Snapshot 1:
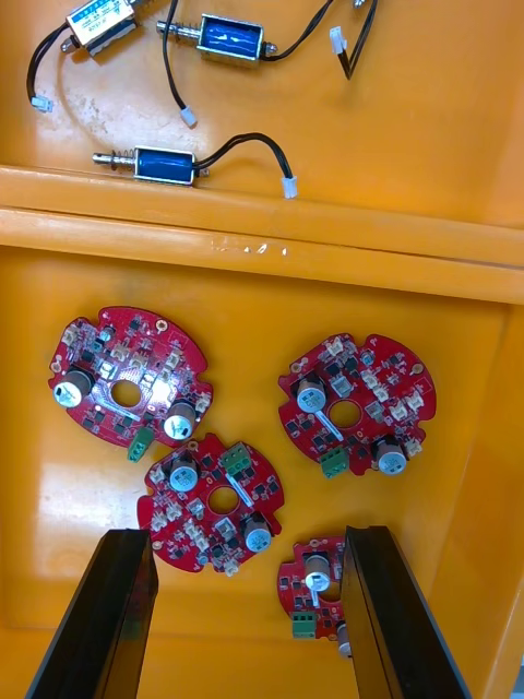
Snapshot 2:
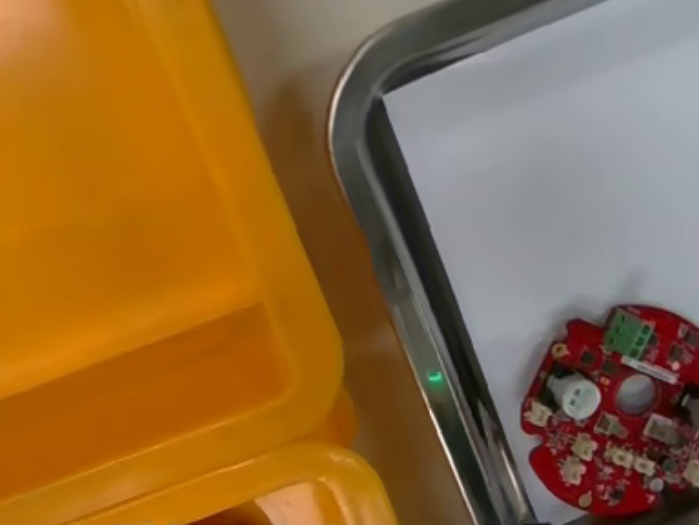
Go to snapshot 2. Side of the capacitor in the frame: right.
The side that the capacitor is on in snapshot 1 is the left.
